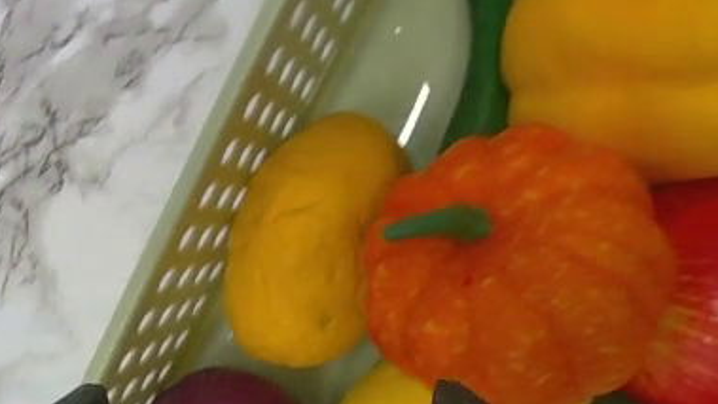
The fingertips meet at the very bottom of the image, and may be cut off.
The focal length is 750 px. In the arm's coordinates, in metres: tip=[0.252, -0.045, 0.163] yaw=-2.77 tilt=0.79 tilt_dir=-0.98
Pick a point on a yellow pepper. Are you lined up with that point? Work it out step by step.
Yellow pepper: at (679, 52)
Spot straight below the gripper: (343, 334)
Offset right in the picture ~ 0.089 m
Offset up in the picture ~ 0.077 m
Picture right, in the arm's axes = (cos(yaw), sin(yaw)) = (cos(-2.77), sin(-2.77)) = (-0.932, -0.363)
Picture up, in the arm's axes = (-sin(yaw), cos(yaw)) = (0.363, -0.932)
Move = offset right * picture right + offset up * picture up = 0.089 * (-0.932, -0.363) + 0.077 * (0.363, -0.932) = (-0.055, -0.104) m
Target = tip + move = (0.252, -0.045) + (-0.055, -0.104) = (0.197, -0.149) m
Distance to move = sqrt((-0.055)**2 + (-0.104)**2) = 0.118 m
Lined up (within 0.02 m)? 0.118 >= 0.02, so no
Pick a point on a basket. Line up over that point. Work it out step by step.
Basket: at (359, 29)
Spot straight below the gripper: (343, 334)
Offset right in the picture ~ -0.001 m
Offset up in the picture ~ 0.108 m
Picture right, in the arm's axes = (cos(yaw), sin(yaw)) = (cos(-2.77), sin(-2.77)) = (-0.932, -0.363)
Picture up, in the arm's axes = (-sin(yaw), cos(yaw)) = (0.363, -0.932)
Move = offset right * picture right + offset up * picture up = -0.001 * (-0.932, -0.363) + 0.108 * (0.363, -0.932) = (0.040, -0.100) m
Target = tip + move = (0.252, -0.045) + (0.040, -0.100) = (0.292, -0.145) m
Distance to move = sqrt(0.040**2 + (-0.100)**2) = 0.108 m
Lined up already (within 0.02 m)? 0.108 >= 0.02, so no
